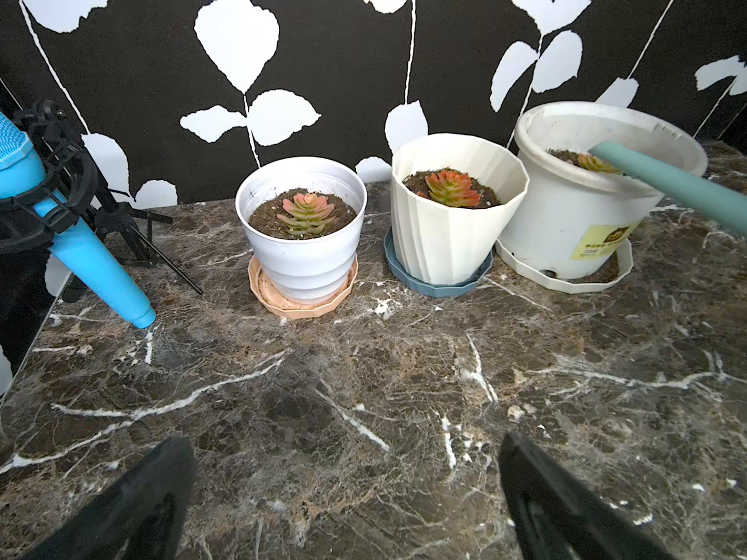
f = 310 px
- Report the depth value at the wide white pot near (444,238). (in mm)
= 310
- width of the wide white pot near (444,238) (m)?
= 0.12
